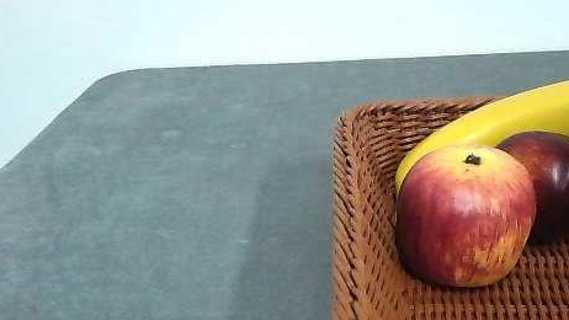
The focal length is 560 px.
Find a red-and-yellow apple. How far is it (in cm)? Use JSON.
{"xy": [466, 202], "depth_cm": 27.0}
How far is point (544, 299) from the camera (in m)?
0.300
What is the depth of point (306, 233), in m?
0.377
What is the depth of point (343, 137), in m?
0.355
